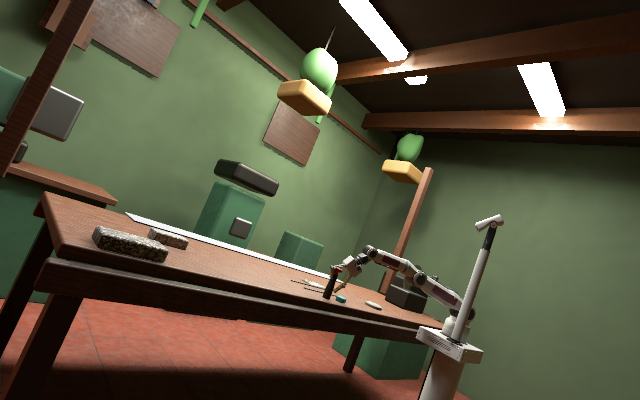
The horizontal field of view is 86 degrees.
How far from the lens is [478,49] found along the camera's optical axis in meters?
3.23

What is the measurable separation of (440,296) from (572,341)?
9.758 feet

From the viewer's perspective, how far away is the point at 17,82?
7.422 ft

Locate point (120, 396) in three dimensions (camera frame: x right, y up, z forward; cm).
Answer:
(-103.7, -102.2, 177.4)

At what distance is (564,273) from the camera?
160.75 inches

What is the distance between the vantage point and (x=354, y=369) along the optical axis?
143.85 inches

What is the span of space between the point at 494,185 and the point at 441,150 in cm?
114.2

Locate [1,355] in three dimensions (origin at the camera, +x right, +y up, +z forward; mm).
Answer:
(-1519, -741, 1627)

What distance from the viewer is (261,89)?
4.54 m

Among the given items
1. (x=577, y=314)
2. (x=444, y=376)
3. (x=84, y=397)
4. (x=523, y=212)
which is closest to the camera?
(x=84, y=397)

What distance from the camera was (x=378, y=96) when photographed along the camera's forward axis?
5.32 meters

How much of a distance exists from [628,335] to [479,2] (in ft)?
11.99

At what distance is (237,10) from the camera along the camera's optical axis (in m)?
4.15

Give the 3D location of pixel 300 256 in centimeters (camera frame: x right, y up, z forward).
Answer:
(-24.0, -69.6, 420.4)

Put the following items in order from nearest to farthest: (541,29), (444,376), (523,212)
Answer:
1. (444,376)
2. (541,29)
3. (523,212)

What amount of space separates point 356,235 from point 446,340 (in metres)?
4.41

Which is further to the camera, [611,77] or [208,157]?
[208,157]

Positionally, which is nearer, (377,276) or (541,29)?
(541,29)

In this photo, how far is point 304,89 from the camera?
3479 millimetres

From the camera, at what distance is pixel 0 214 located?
7.131 ft

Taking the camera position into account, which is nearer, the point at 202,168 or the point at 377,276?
the point at 202,168

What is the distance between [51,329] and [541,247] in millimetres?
4911

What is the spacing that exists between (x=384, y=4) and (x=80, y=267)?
3500 millimetres
